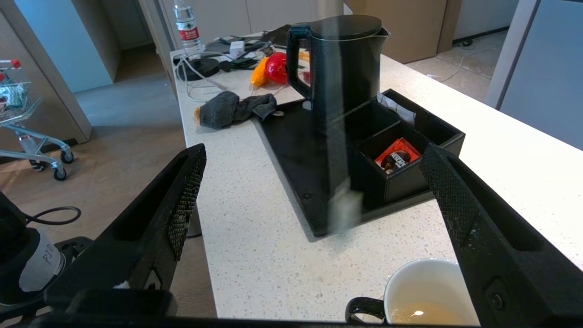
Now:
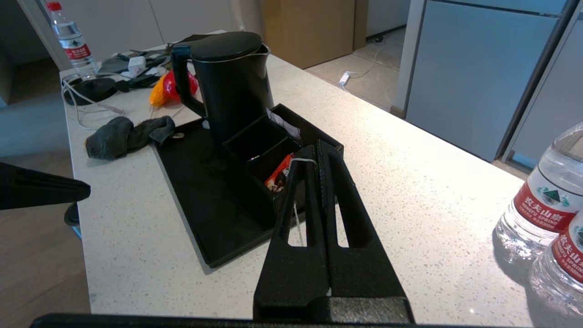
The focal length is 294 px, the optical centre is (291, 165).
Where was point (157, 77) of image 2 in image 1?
[256, 60]
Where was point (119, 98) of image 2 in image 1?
[220, 77]
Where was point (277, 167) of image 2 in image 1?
[385, 150]
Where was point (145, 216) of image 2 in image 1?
[249, 181]
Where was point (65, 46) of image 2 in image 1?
[180, 28]
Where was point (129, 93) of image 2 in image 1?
[230, 73]
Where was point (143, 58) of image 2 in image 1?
[243, 43]
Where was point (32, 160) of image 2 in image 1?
[128, 131]
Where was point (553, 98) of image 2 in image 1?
out of view
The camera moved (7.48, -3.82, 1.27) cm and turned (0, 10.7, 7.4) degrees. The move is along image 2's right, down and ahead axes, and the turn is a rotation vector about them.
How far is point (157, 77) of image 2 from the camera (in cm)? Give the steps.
Same point in image 1: (256, 60)
Lens distortion: small
Without the rotation = (256, 60) rotated by (0, -10.7, -7.4) degrees = (184, 64)
Parallax in x = 184 − 157 = 27 px
Pixels from centre = 184 − 291 = -107 px
Depth = (focal length × move right − pixels from centre × move ahead) ÷ parallax = (294 × 7.48 − (-107) × 1.27) ÷ 27 = (2199.12 − (-135.89)) ÷ 27 = 2335.01 ÷ 27 = 86.5 cm
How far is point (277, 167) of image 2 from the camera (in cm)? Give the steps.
Same point in image 1: (385, 150)
Lens distortion: small
Without the rotation = (385, 150) rotated by (0, -10.7, -7.4) degrees = (325, 143)
Parallax in x = 325 − 277 = 48 px
Pixels from centre = 325 − 291 = 34 px
Depth = (focal length × move right − pixels from centre × move ahead) ÷ parallax = (294 × 7.48 − 34 × 1.27) ÷ 48 = (2199.12 − 43.18) ÷ 48 = 2155.94 ÷ 48 = 44.9 cm
